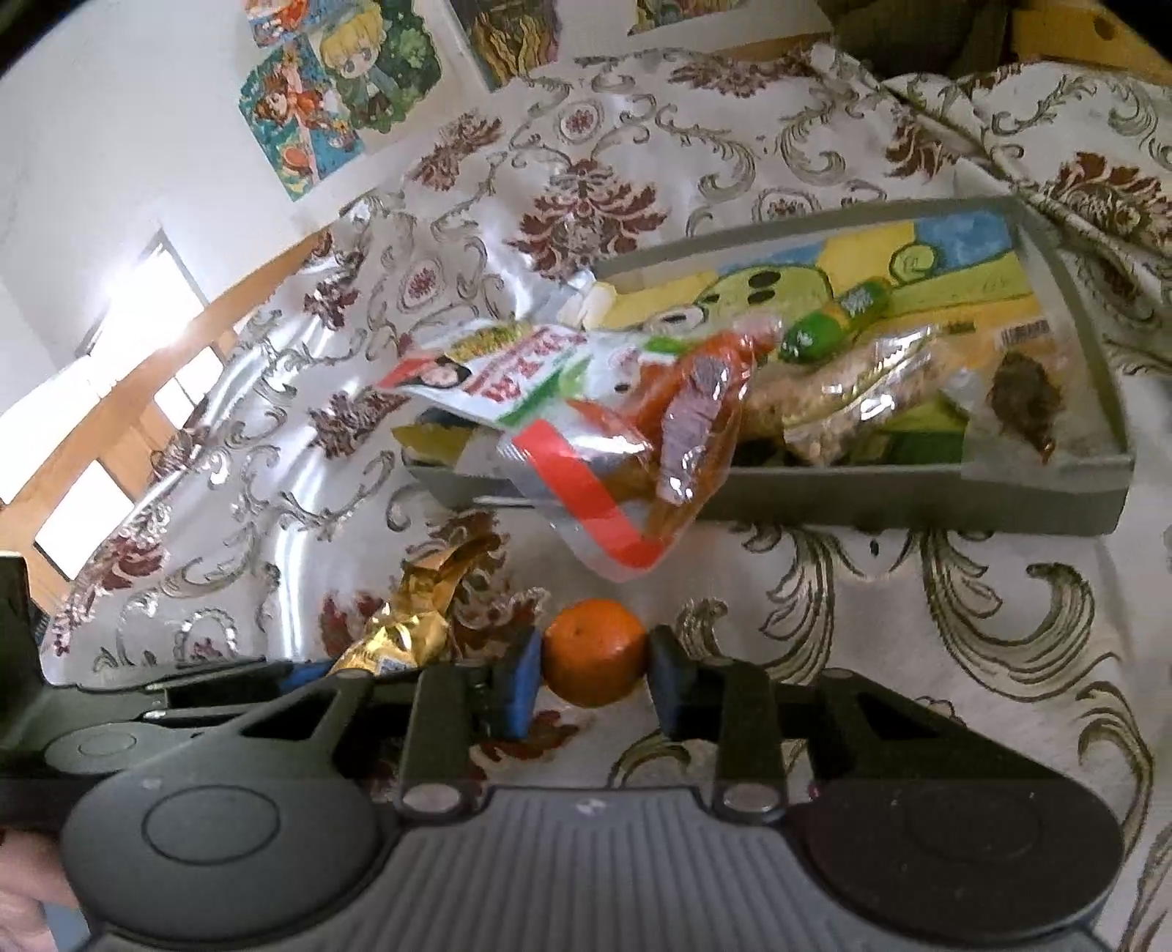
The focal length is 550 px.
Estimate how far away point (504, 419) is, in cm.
23.7
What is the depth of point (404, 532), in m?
0.32
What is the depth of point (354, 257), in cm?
65.5
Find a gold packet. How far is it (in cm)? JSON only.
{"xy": [429, 589], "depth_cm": 19.2}
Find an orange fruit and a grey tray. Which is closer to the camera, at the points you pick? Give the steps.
Orange fruit: pixel (595, 646), depth ≈ 12.6 cm
Grey tray: pixel (864, 497), depth ≈ 15.3 cm
Compare the depths: 12.6 < 15.3
Answer: orange fruit
